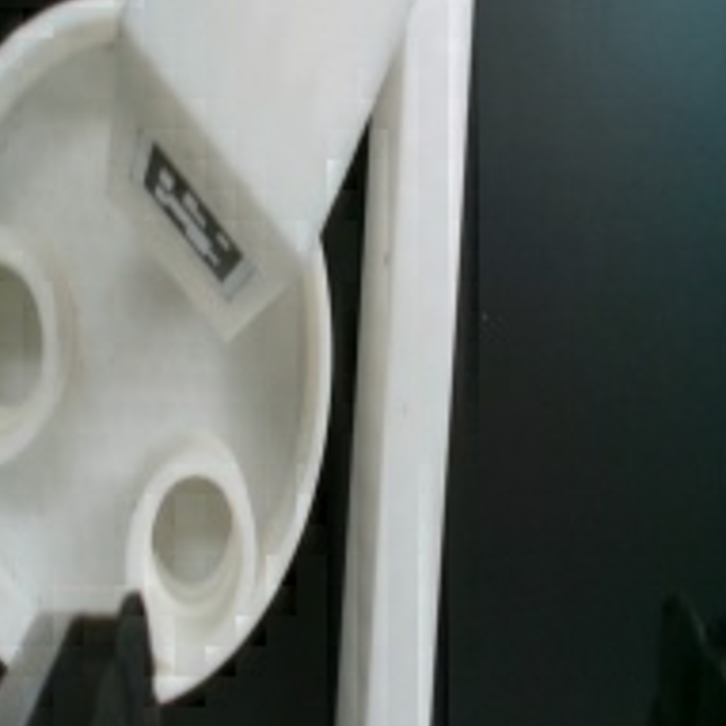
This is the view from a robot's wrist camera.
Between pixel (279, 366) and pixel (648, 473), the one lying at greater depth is pixel (648, 473).
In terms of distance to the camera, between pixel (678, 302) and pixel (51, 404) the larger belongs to pixel (678, 302).
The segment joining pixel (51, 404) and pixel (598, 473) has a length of 18.5cm.
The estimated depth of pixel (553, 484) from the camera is 22.3cm.
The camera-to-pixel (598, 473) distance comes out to 22.8cm.
